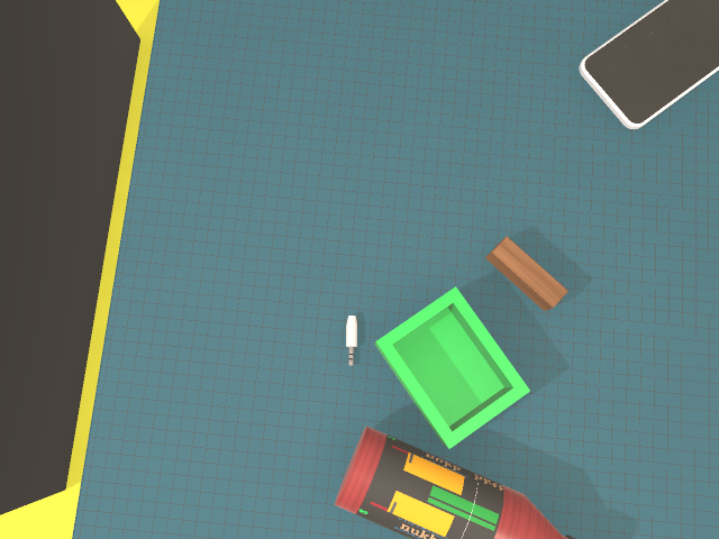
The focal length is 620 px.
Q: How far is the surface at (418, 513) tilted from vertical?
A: 74 deg.
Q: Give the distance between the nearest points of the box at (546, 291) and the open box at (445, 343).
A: 3.9 cm.
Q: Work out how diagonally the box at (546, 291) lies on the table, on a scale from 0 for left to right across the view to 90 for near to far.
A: 43 deg.
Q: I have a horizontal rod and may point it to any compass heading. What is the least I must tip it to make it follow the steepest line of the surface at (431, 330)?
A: 0 deg.
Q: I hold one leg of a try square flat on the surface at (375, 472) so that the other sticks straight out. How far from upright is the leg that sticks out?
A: 11 deg.
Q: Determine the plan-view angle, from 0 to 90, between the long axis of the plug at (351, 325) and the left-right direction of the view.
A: 89 deg.
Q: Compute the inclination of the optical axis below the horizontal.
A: 80 deg.
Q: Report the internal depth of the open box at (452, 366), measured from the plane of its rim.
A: 2.7 cm.
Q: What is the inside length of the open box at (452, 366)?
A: 7.1 cm.
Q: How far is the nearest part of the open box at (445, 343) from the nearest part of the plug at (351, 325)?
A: 1.3 cm.
